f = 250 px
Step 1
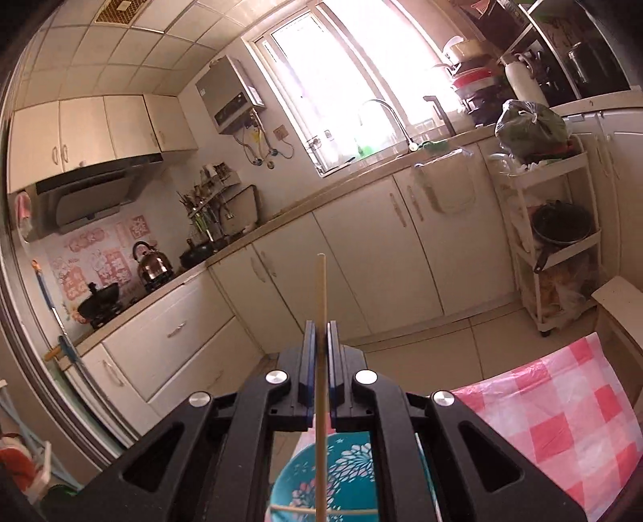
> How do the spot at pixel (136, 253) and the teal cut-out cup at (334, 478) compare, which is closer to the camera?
The teal cut-out cup at (334, 478)
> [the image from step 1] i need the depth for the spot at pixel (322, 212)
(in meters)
~1.02 m
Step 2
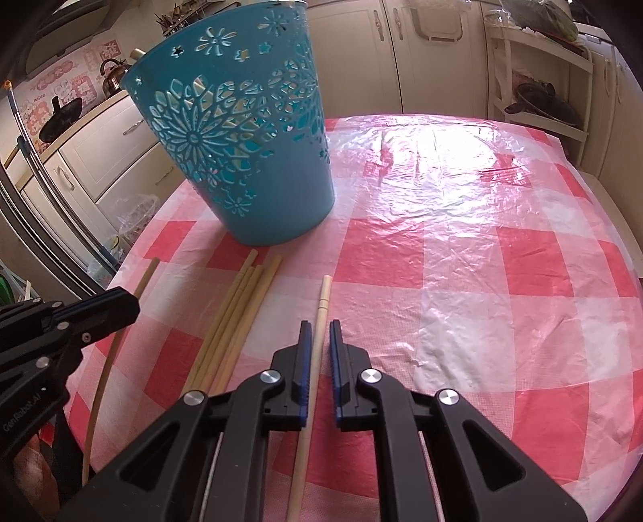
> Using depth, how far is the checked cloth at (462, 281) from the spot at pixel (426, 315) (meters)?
~0.03 m
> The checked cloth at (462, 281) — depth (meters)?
~0.13 m
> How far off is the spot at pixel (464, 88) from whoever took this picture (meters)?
~0.64 m
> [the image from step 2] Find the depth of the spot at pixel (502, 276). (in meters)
~0.12 m
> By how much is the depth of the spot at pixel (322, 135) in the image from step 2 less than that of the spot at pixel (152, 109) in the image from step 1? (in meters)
1.13 m
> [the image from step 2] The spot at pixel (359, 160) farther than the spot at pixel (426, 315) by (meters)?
~0.11 m
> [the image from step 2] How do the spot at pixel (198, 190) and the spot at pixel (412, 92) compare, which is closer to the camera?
The spot at pixel (198, 190)
